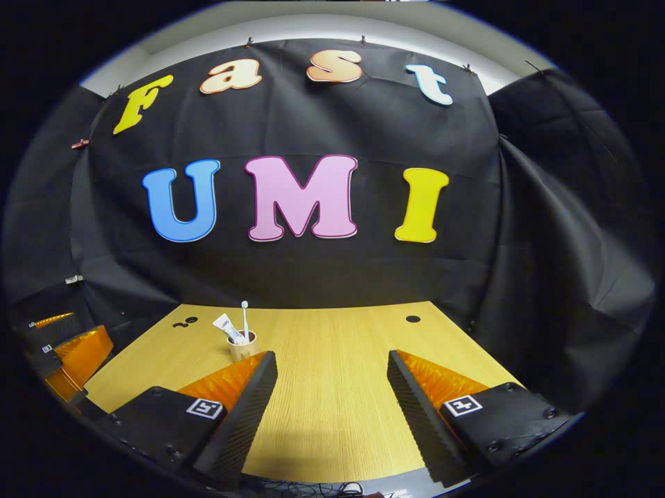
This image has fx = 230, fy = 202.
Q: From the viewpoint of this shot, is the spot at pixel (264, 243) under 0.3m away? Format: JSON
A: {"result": false}
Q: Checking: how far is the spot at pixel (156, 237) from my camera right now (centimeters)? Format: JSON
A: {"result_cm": 65.3}
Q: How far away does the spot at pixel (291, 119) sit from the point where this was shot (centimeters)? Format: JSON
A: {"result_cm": 58.4}
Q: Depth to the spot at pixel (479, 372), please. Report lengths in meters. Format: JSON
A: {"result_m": 0.372}
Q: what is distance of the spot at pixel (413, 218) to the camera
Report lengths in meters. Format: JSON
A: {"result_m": 0.724}
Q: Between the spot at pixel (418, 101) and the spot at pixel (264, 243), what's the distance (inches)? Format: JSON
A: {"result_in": 31.5}
